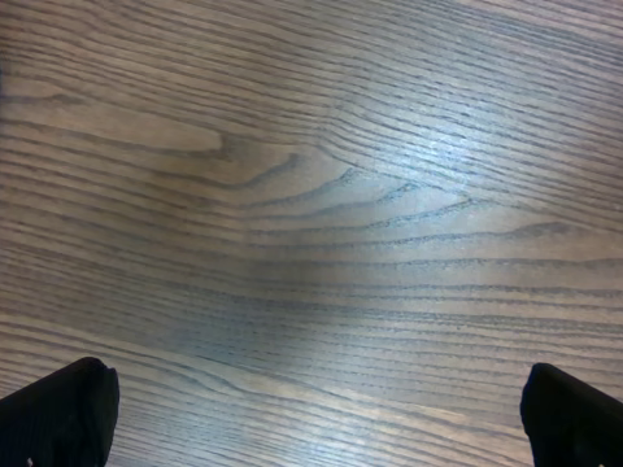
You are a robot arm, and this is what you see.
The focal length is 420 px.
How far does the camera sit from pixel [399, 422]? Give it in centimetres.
24.1 centimetres
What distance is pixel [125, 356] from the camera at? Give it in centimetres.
23.5 centimetres
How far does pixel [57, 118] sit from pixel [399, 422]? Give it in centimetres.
24.7 centimetres
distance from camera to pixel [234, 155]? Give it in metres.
0.218 metres
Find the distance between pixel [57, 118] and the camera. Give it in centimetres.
21.5 centimetres
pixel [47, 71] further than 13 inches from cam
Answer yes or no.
No
